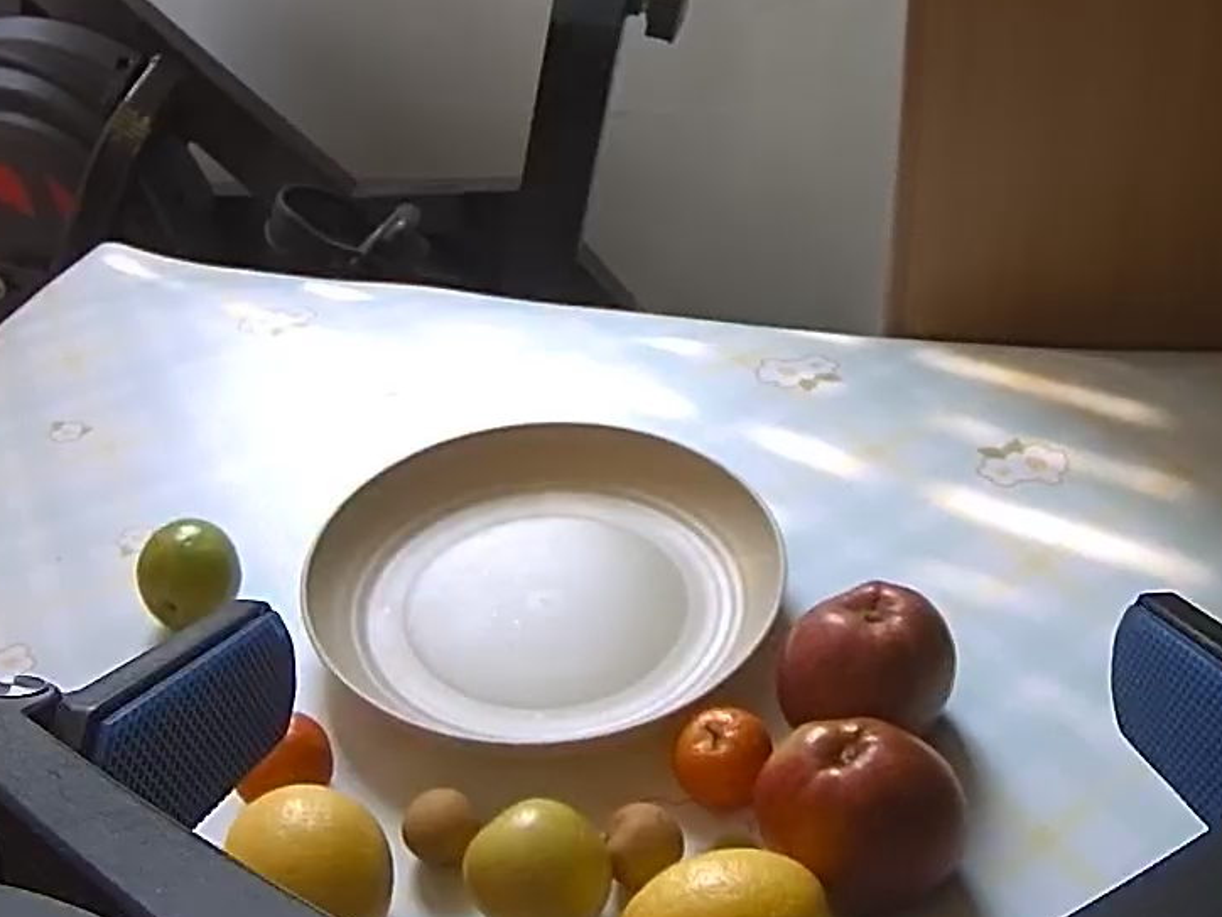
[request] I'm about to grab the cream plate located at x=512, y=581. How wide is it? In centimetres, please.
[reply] 20 cm
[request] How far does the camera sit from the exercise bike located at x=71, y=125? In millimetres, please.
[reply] 1100 mm
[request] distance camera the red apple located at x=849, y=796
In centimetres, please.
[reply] 37 cm
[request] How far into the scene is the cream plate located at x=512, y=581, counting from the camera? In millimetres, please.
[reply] 524 mm
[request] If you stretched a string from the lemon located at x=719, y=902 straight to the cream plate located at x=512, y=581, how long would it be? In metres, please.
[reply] 0.22 m
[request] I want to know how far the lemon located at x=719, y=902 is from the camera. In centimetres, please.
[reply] 33 cm
